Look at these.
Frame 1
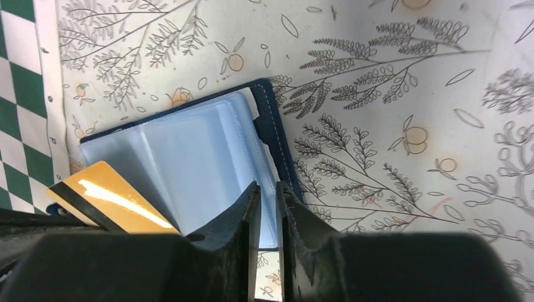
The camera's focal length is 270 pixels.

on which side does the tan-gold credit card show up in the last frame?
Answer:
left
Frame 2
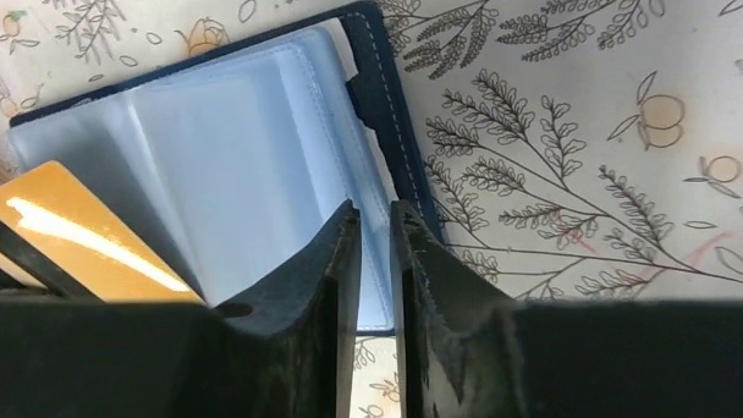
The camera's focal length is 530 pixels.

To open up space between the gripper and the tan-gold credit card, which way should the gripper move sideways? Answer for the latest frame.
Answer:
right
